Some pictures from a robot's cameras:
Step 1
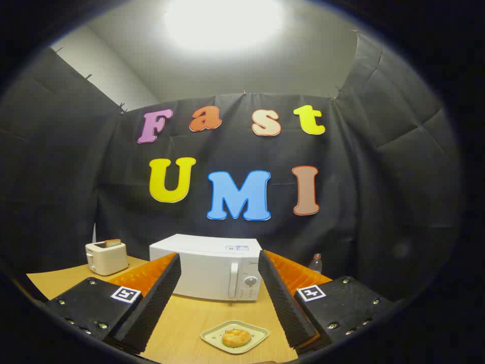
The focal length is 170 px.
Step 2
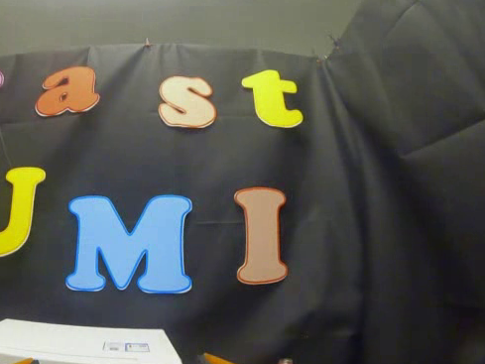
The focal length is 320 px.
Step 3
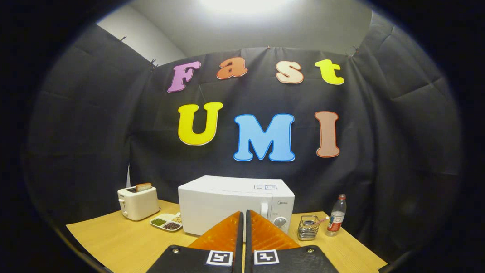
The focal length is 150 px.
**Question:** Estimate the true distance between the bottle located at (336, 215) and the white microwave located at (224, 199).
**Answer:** They're about 427 mm apart.

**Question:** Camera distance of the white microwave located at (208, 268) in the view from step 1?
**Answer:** I'd say 446 mm.

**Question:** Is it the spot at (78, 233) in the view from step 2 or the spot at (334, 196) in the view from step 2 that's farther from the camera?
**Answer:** The spot at (334, 196) in the view from step 2 is further away.

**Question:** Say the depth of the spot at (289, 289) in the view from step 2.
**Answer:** Approximately 842 mm.

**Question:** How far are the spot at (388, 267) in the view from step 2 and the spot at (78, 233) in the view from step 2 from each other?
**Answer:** About 839 mm apart.

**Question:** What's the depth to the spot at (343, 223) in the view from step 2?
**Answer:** The spot at (343, 223) in the view from step 2 sits about 936 mm away.

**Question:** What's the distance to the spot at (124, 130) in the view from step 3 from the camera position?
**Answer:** I'd estimate 900 mm.

